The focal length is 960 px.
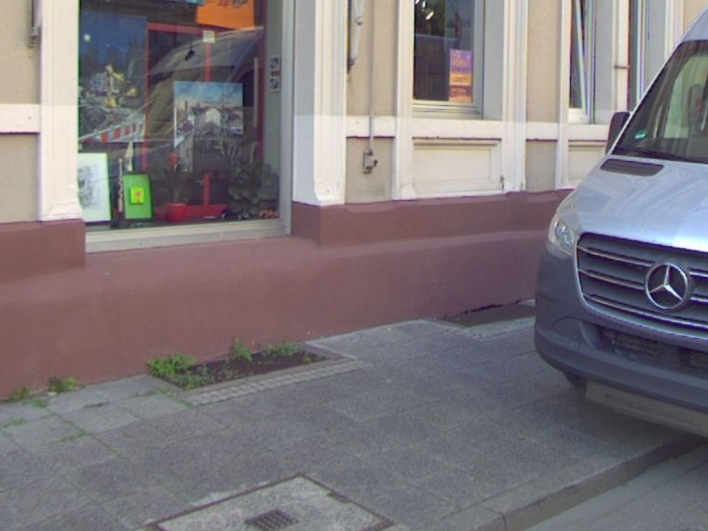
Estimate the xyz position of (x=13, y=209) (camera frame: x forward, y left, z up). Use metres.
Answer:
(5.00, 1.80, 0.29)

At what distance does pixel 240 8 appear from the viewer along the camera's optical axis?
21.9 ft

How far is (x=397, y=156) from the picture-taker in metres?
7.08

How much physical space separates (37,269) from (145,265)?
0.64 metres

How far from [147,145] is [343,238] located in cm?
147

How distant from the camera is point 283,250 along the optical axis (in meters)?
6.30

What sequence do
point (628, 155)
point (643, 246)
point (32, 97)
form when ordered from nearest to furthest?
point (643, 246), point (32, 97), point (628, 155)

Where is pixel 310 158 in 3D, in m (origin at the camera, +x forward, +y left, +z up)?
(6.61, 0.31, 0.72)

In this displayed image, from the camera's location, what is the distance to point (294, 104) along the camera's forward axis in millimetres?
6600

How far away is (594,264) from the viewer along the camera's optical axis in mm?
4835

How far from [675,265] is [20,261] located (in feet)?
10.7

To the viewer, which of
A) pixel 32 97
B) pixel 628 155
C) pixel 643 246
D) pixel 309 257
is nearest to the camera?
pixel 643 246

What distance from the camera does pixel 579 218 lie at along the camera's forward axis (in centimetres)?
498

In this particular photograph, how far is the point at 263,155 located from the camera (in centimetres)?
705

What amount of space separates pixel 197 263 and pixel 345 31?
195 centimetres

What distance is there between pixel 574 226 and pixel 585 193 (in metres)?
0.18

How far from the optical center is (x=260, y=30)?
22.6ft

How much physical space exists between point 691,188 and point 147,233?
3145mm

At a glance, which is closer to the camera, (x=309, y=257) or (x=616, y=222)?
(x=616, y=222)

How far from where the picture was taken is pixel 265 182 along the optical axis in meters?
6.91

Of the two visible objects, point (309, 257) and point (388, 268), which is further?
point (388, 268)

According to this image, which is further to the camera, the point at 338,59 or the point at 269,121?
the point at 269,121

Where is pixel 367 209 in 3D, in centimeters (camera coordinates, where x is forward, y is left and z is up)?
(685, -10, 39)
